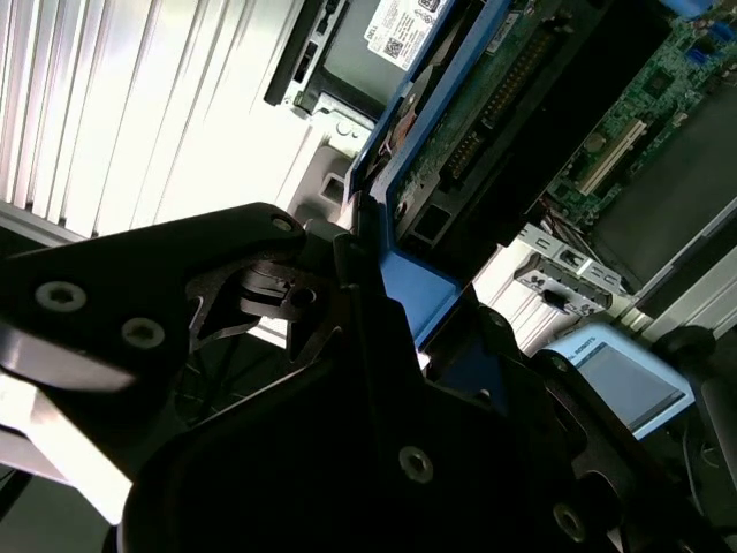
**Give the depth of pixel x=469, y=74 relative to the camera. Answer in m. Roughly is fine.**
0.14 metres

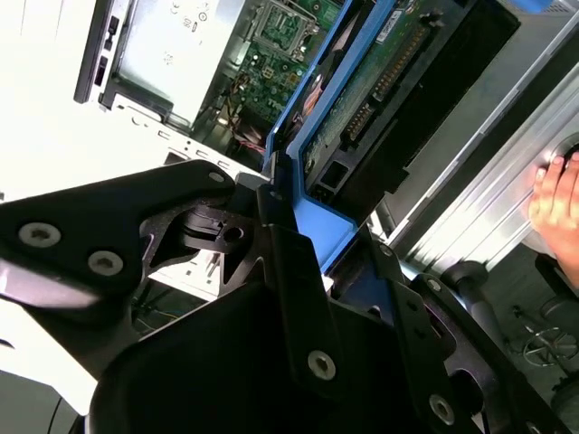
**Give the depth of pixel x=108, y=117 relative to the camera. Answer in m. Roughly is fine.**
0.32 metres

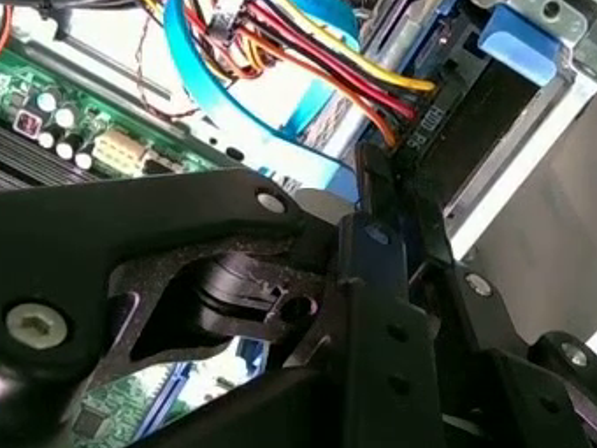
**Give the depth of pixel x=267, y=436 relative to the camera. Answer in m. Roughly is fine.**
0.08 metres

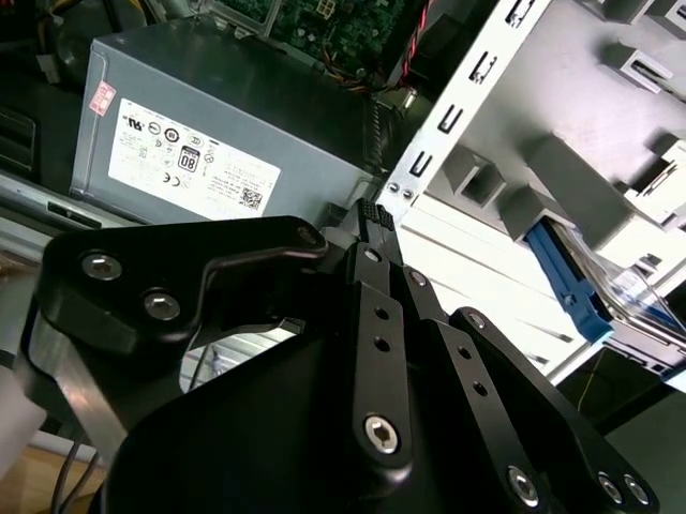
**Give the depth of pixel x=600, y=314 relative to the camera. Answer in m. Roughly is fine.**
0.25 metres

